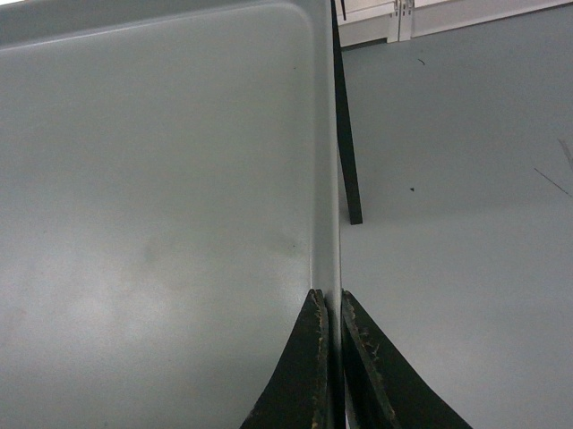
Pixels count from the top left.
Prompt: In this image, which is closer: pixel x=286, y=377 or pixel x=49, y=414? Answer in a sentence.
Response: Measured from the camera, the closer of pixel x=286, y=377 and pixel x=49, y=414 is pixel x=286, y=377.

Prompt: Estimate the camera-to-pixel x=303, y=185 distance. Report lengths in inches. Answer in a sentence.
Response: Pixel x=303, y=185 has a depth from the camera of 5.0in.

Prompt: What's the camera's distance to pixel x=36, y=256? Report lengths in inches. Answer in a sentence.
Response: Looking through the camera, pixel x=36, y=256 is about 5.2in away.

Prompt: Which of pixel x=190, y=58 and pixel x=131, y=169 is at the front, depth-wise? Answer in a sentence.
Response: Of pixel x=190, y=58 and pixel x=131, y=169, the lower depth value goes to pixel x=131, y=169.

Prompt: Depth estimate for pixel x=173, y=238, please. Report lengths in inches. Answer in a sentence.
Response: The distance between the lens and pixel x=173, y=238 is 4.8in.

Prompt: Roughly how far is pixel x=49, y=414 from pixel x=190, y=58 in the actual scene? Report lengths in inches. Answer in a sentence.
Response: The distance separating pixel x=49, y=414 and pixel x=190, y=58 is roughly 5.7in.

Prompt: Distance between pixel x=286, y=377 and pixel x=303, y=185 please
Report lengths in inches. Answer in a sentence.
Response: Going straight from pixel x=286, y=377 to pixel x=303, y=185 covers 2.9in.

